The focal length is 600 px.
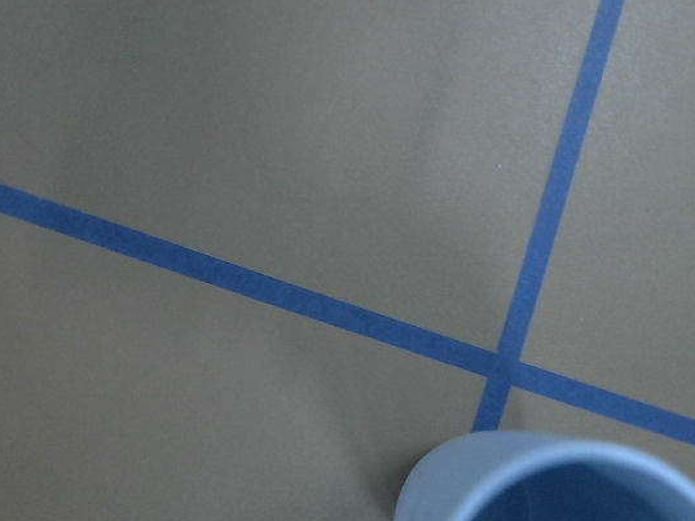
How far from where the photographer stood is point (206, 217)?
0.227 meters

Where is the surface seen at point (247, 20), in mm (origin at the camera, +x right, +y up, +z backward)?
(-38, 93, -231)

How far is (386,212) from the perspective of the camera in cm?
23.3

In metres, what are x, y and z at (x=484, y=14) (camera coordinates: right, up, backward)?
(0.055, 0.099, -0.239)

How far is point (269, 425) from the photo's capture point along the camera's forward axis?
0.739 feet

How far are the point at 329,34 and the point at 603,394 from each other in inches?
7.05

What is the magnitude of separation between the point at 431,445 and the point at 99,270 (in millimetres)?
140

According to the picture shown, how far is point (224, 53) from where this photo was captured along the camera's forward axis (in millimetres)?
230

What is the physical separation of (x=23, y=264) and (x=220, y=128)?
3.38 inches

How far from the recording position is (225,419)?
0.224 metres

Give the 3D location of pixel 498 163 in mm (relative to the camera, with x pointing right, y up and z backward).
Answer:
(60, 39, -237)

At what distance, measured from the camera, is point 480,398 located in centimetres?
23.3

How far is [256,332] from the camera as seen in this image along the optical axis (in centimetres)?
22.7

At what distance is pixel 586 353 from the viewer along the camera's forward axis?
23.7cm

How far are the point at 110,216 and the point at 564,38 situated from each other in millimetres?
192

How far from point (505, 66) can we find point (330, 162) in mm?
81

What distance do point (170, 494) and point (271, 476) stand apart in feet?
0.119

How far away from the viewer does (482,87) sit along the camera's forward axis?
238mm
